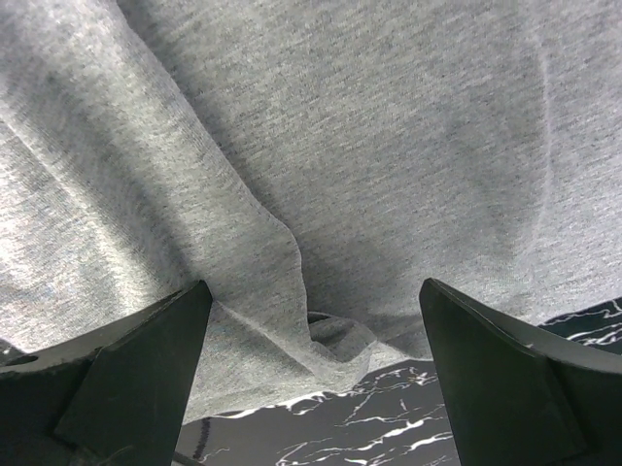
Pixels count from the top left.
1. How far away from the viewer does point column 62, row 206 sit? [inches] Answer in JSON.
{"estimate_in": 4.6}
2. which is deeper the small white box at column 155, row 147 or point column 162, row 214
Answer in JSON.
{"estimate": null}
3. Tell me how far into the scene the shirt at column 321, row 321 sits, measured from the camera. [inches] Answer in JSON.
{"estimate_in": 6.2}
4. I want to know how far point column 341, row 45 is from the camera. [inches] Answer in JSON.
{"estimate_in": 4.1}
